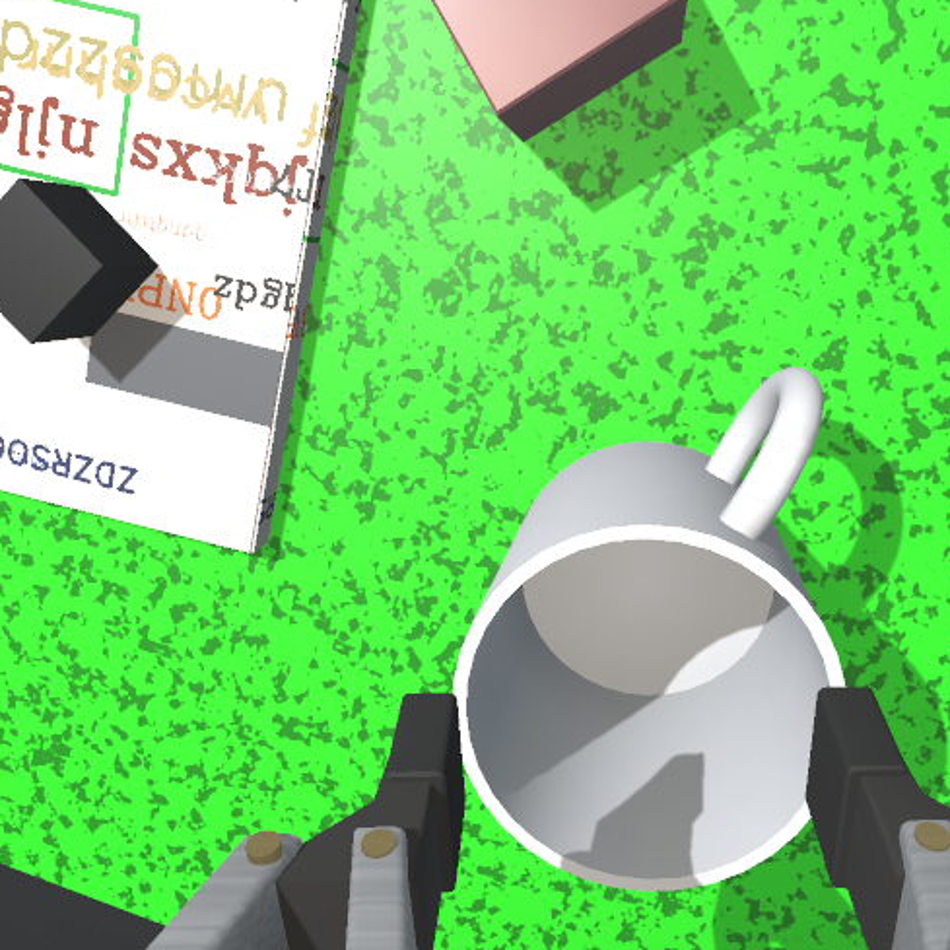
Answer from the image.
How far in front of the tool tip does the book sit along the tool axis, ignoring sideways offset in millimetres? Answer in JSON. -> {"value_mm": 163}
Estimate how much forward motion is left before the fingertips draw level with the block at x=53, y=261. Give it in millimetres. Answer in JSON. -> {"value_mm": 128}
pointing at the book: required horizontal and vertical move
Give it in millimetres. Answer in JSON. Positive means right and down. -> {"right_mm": -121, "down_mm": -70}
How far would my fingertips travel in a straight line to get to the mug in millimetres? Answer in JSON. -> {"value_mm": 144}
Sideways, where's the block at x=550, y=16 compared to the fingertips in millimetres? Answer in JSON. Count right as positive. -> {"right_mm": -15}
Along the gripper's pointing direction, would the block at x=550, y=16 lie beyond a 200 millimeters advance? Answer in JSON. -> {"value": false}
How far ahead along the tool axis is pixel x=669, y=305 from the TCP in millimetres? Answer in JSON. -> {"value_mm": 153}
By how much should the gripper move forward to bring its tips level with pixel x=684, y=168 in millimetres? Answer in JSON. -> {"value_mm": 162}
